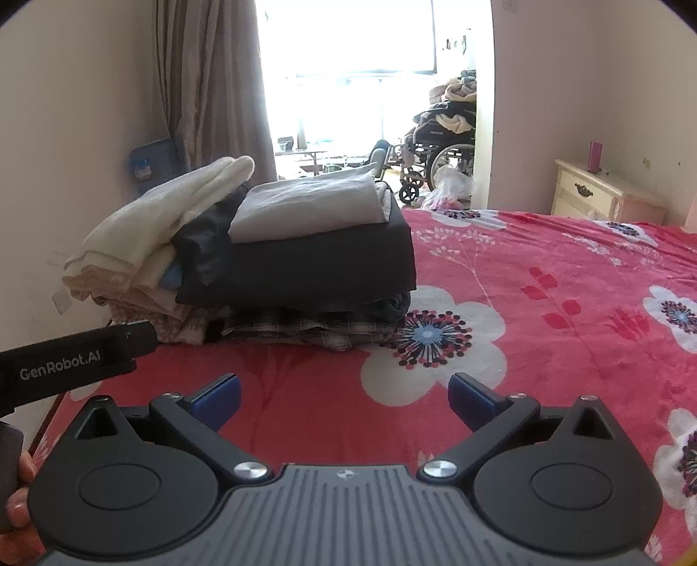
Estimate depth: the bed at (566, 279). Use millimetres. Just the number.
549

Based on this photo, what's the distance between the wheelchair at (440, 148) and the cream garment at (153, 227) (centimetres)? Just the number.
208.1

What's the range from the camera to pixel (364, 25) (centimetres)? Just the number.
233.7

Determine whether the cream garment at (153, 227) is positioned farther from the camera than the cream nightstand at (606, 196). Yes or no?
No

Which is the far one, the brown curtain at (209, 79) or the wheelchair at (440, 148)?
wheelchair

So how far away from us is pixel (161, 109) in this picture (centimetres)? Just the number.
128.0

